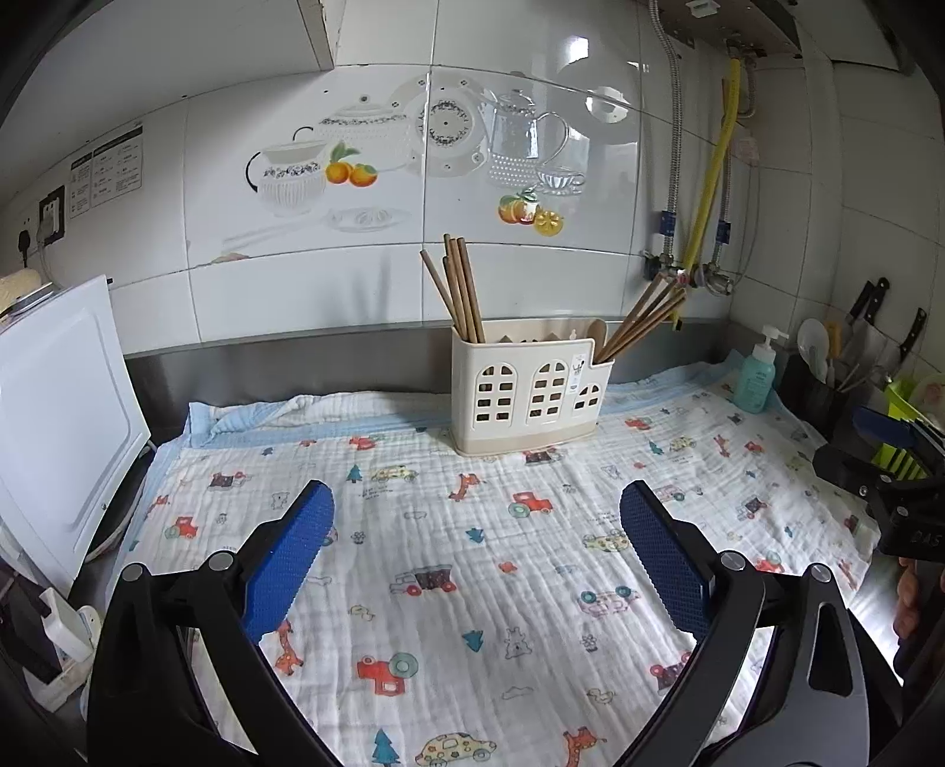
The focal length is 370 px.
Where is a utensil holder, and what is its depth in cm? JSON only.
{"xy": [530, 392], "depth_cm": 39.8}
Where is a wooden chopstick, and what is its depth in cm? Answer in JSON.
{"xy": [460, 243], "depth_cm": 29.7}
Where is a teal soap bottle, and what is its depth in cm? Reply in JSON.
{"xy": [756, 379], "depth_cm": 51.1}
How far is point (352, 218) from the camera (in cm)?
40.6
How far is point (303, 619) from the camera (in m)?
0.217
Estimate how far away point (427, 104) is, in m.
0.359
